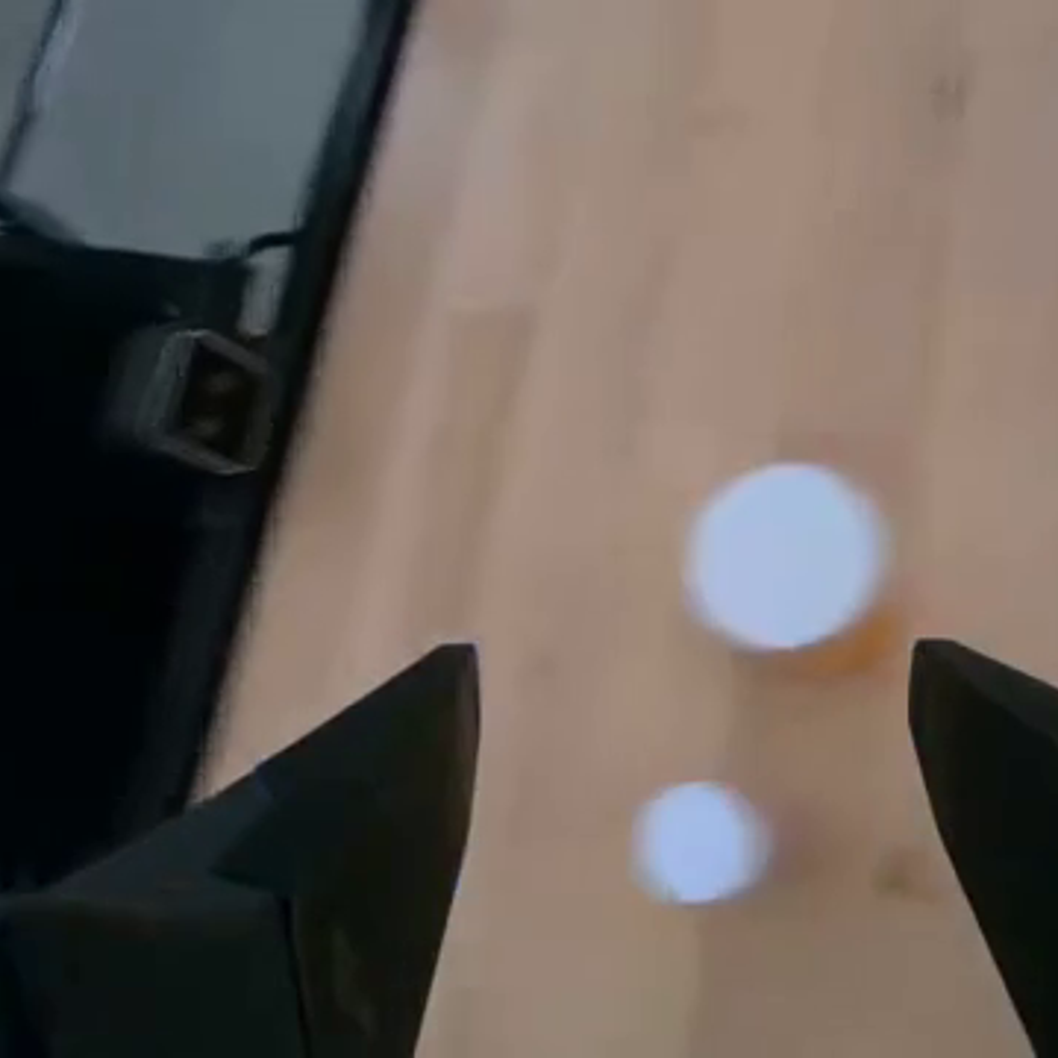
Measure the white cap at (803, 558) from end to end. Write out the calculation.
Actual size ≈ 4.5 cm
Endpoints: (689, 558), (886, 558)
Apparent size = 886 − 689 = 197 px
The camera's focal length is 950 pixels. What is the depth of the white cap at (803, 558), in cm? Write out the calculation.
Depth = focal length × actual size / apparent size = 950 × 4.5 / 197 = 21.7 cm
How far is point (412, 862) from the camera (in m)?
0.08
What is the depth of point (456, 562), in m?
0.33
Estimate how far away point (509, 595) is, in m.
0.32
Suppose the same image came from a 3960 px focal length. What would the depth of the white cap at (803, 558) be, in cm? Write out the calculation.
Depth = focal length × actual size / apparent size = 3960 × 4.5 / 197 = 90.5 cm
